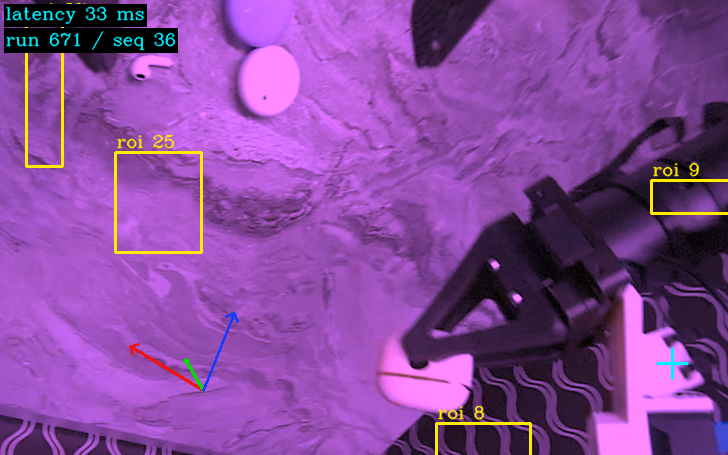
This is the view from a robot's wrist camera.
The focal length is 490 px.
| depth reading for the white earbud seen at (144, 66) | 37.0 cm. |
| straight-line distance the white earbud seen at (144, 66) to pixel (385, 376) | 27.6 cm. |
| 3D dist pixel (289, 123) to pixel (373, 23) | 9.6 cm. |
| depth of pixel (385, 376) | 29.2 cm. |
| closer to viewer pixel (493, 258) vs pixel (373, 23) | Pixel (493, 258). |
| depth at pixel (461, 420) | 78.7 cm. |
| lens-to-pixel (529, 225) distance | 28.1 cm. |
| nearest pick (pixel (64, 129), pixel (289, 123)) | Pixel (64, 129). |
